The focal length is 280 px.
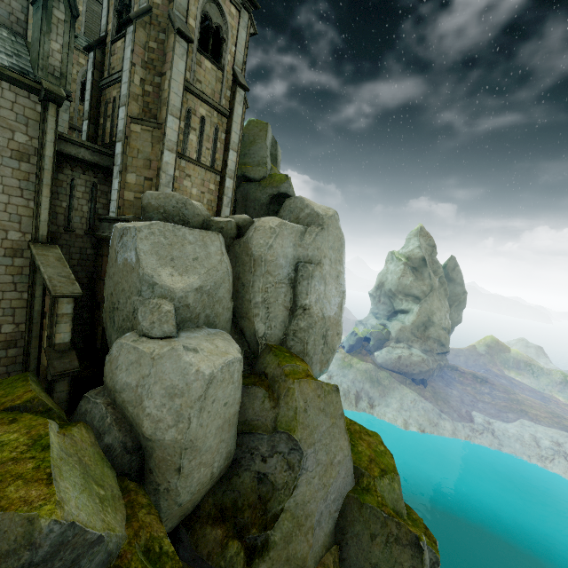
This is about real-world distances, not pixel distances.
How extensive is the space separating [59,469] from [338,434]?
10282 millimetres

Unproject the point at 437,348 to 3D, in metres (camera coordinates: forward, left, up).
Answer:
(52.41, -28.25, -11.87)

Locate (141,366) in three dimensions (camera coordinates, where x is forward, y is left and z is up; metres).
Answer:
(9.57, 4.80, -2.80)

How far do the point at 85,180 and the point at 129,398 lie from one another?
10797 mm

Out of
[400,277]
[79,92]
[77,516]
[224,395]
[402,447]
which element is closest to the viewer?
[77,516]

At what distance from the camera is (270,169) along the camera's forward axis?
70.8 feet

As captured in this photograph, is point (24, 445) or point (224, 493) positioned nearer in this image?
point (24, 445)

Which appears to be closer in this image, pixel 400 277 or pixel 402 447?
pixel 402 447

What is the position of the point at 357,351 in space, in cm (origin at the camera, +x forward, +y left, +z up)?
(5341, -1377, -1277)

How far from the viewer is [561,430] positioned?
40781mm

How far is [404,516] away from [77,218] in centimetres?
2124

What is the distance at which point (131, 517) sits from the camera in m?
7.77

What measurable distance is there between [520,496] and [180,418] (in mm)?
44176

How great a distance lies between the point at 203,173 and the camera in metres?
16.5

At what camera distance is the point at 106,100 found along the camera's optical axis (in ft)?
51.2

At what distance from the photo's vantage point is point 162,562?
7.33m

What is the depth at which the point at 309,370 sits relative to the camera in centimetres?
1365

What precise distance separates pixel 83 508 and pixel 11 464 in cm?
176

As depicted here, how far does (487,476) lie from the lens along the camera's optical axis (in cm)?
3541

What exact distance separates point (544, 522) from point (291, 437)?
38.1 meters

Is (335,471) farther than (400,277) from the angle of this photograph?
No

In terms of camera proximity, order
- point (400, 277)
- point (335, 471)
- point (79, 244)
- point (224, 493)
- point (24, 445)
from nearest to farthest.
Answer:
point (24, 445) < point (224, 493) < point (335, 471) < point (79, 244) < point (400, 277)

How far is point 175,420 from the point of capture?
8914mm
